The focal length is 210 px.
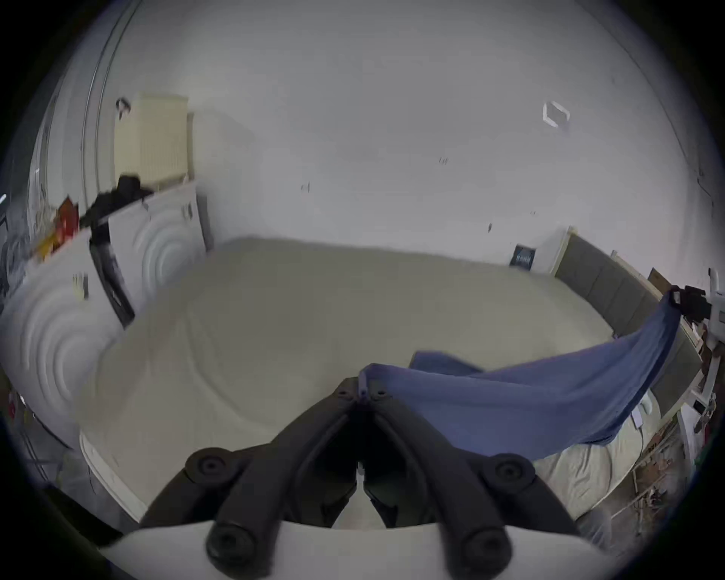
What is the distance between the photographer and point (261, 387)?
14.72 inches

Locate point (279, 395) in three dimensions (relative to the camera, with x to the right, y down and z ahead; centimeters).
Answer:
(-16.5, 20.5, 36.9)

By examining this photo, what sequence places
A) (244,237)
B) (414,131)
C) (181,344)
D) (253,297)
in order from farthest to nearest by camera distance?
(244,237) → (414,131) → (253,297) → (181,344)

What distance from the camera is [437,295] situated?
2.361ft

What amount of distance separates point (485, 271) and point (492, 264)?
165 millimetres

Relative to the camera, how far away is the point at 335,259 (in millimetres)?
893

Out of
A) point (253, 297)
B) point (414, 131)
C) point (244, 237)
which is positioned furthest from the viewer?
point (244, 237)

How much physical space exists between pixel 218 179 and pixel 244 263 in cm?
58.9

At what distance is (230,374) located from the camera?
1.264ft

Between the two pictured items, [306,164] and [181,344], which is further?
[306,164]

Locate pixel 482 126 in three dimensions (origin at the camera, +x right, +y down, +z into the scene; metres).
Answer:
(0.568, -0.785, 0.712)

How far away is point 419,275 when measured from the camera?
2.752 feet

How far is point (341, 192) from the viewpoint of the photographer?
94.9 cm

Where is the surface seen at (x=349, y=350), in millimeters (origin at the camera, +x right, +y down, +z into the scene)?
(-30, 138, 485)

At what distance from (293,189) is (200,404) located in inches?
37.95

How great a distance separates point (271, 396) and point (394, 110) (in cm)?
111.7

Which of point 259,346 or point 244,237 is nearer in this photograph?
point 259,346

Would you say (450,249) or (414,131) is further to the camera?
(450,249)

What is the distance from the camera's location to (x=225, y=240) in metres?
1.090

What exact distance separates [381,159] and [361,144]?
0.381 ft

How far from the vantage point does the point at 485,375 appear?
428mm

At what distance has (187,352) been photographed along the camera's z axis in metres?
0.403

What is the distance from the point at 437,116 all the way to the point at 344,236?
755 mm
